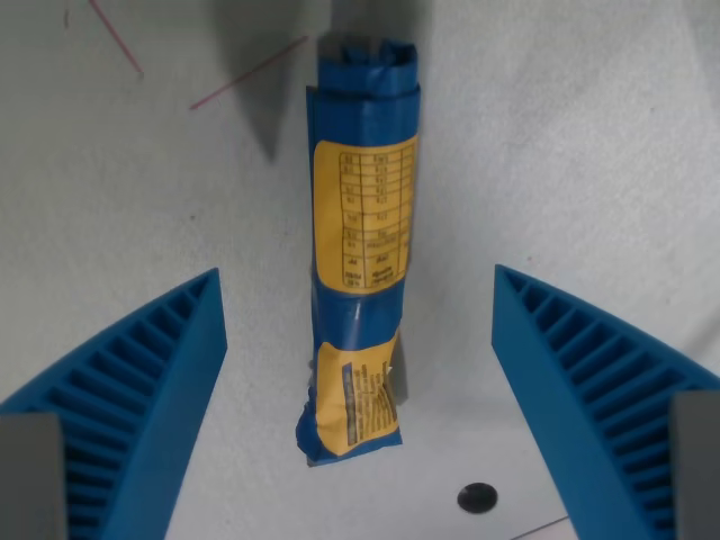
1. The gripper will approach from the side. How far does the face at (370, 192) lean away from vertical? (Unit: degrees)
89°
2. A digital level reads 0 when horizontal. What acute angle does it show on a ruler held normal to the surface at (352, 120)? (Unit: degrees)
61°
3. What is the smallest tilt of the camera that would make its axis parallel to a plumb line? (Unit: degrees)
26°
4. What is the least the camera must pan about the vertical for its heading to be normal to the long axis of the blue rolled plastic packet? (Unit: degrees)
89°
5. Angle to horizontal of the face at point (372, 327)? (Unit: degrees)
21°
